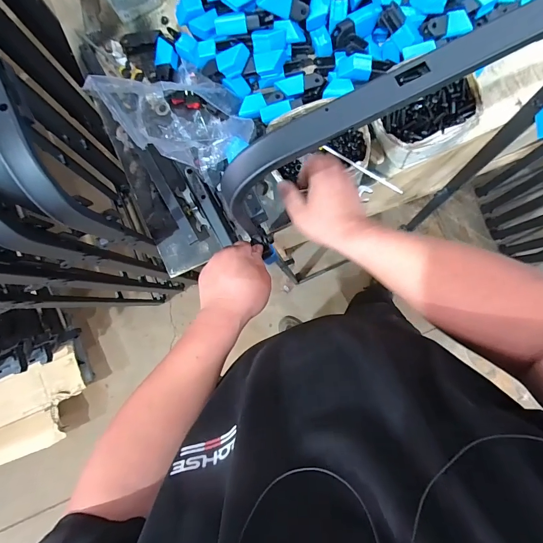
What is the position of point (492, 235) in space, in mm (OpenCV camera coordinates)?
(848, -138, 1283)

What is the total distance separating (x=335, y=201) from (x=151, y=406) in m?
0.31

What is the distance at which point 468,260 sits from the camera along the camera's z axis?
0.33 meters

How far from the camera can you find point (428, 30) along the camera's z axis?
1.814 feet

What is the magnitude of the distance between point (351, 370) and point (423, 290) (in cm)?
12.7

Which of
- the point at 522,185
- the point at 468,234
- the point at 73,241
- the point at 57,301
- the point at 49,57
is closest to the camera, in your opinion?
the point at 73,241

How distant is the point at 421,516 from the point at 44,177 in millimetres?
420

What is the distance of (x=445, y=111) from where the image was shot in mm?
538

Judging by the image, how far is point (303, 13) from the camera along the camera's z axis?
0.57m

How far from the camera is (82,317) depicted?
141.8cm

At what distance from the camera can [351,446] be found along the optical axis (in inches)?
9.02

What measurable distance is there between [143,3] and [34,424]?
4.776 feet

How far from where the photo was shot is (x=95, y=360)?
1.44m

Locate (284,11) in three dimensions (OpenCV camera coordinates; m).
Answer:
(0.022, -0.439, 0.564)

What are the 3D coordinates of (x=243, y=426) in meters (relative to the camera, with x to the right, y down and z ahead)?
(-0.023, 0.125, 0.271)

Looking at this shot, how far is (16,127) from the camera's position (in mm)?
334

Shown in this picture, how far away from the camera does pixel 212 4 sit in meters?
0.60

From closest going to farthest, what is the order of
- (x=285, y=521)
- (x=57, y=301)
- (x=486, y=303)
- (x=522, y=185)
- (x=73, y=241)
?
(x=285, y=521)
(x=486, y=303)
(x=73, y=241)
(x=57, y=301)
(x=522, y=185)

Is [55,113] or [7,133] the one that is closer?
[7,133]

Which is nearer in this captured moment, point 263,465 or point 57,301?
point 263,465

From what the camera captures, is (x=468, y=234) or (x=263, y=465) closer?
(x=263, y=465)

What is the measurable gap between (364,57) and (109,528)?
70.7cm

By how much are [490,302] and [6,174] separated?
490 mm
